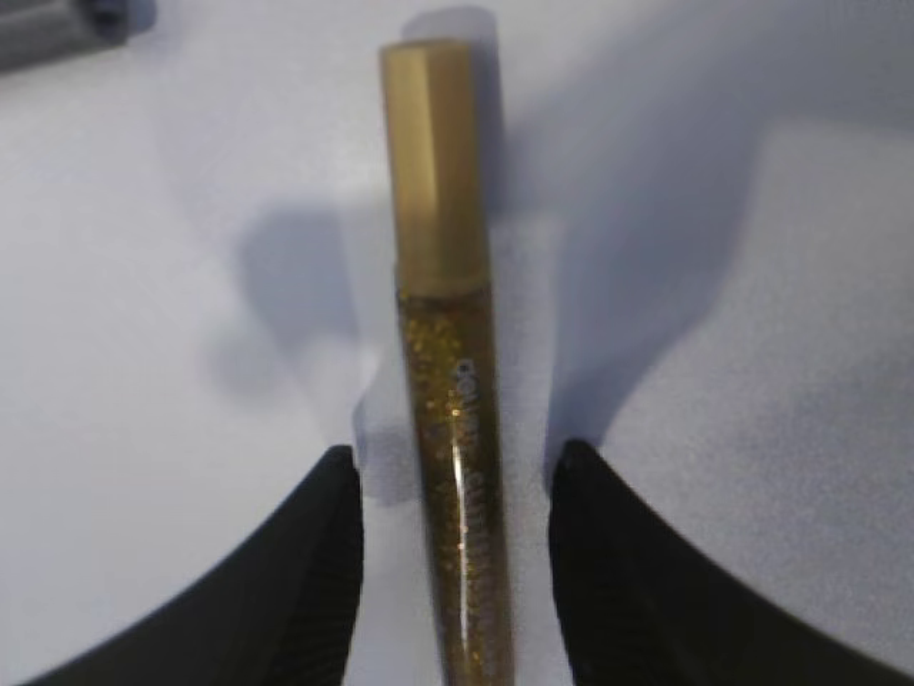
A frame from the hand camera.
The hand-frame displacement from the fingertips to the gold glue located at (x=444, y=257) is 1 millimeter to the left, 42 millimeters up and 12 millimeters back.
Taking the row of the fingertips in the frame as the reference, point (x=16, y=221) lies above it.
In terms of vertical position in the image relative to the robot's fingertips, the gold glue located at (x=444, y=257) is further up.
